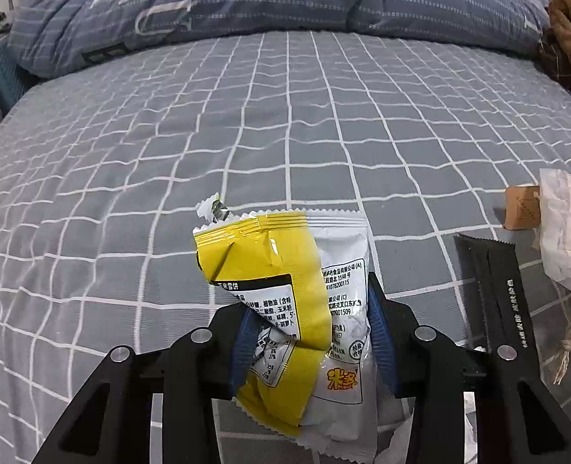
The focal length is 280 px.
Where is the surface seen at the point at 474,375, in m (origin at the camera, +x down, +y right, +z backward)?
(0.042, 0.052, -0.059)

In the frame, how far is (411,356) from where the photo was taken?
69 mm

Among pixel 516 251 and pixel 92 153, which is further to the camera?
pixel 92 153

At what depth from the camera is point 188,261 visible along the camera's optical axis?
0.17 meters

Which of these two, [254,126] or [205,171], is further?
[254,126]

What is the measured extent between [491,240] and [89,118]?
51.3 cm

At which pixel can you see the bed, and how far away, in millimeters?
(315, 136), 242 millimeters

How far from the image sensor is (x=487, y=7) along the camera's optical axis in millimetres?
366

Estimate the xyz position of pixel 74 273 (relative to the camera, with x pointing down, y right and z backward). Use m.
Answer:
(0.034, -0.161, -0.168)

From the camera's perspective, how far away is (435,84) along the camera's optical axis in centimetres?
32.8

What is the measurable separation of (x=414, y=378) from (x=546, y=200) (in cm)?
15.5

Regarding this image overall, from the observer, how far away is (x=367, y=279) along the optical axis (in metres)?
0.11

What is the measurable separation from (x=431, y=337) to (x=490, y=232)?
0.15m

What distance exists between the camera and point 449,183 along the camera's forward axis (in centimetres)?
19.9

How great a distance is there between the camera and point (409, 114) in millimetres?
268

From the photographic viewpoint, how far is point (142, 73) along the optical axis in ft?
1.36

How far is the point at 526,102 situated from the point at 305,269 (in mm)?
508
